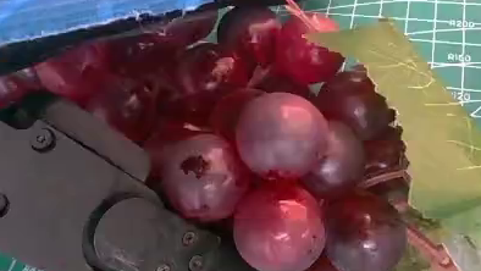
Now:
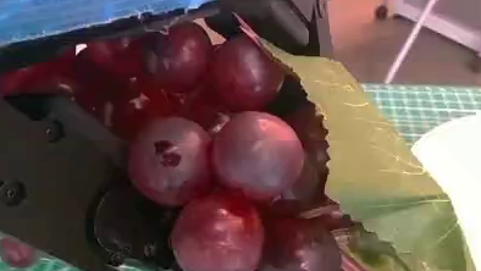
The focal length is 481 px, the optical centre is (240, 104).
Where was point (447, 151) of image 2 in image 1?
out of view
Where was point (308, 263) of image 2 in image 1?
moved
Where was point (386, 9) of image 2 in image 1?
out of view
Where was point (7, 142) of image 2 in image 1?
on the gripper
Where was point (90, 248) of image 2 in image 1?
on the gripper
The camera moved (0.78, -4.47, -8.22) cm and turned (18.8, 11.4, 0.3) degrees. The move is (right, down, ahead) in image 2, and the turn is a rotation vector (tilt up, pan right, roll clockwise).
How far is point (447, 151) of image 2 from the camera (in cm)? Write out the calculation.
Match in image 1: out of view, so can't triangulate
Depth ≈ 25.1 cm
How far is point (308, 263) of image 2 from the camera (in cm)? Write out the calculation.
Match in image 1: it moved, so can't triangulate
Depth ≈ 9.1 cm
